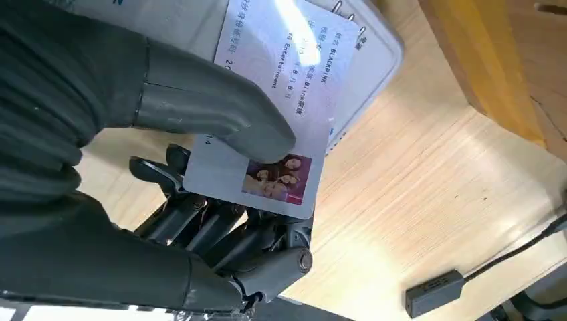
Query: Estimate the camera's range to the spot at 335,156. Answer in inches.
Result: Around 8.3 in.
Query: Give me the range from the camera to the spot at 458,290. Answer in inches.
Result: Around 13.7 in.
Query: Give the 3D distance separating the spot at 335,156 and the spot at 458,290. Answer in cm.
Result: Around 27.3 cm.
